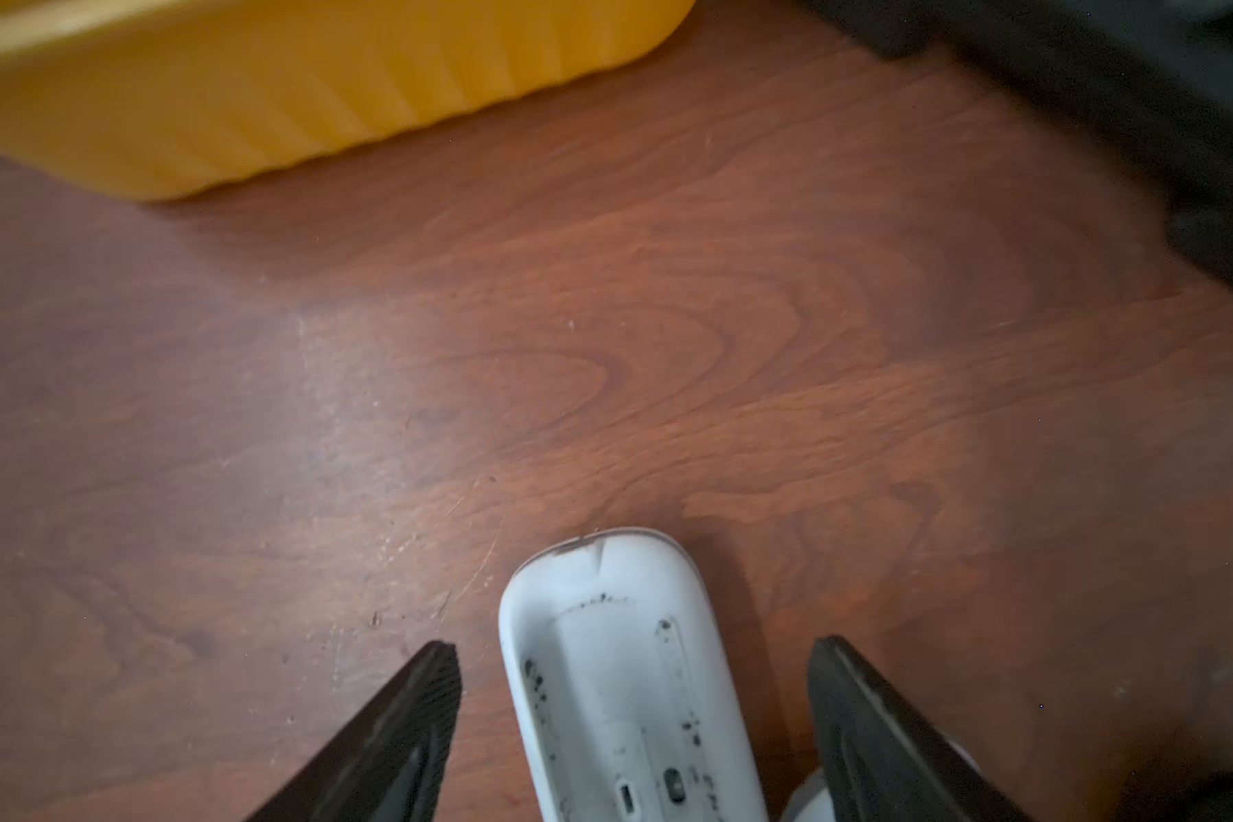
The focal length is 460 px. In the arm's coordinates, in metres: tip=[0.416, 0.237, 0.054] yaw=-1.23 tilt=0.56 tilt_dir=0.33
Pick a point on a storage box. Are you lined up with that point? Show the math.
Storage box: at (320, 86)
Where the gripper would land: (639, 630)
Offset right in the image: about -0.086 m
Offset up in the image: about 0.131 m
Image right, in the arm's axes = (cos(yaw), sin(yaw)) = (cos(-1.23), sin(-1.23)) = (0.334, -0.942)
Image up, in the arm's axes = (-sin(yaw), cos(yaw)) = (0.942, 0.334)
Move = offset right * image right + offset up * image up = -0.086 * (0.334, -0.942) + 0.131 * (0.942, 0.334) = (0.095, 0.125) m
New position = tip + move = (0.416, 0.237) + (0.095, 0.125) = (0.511, 0.362) m
Length of the move = sqrt(0.095^2 + 0.125^2) = 0.157 m
Lined up (within 0.02 m)? 0.157 >= 0.02, so no
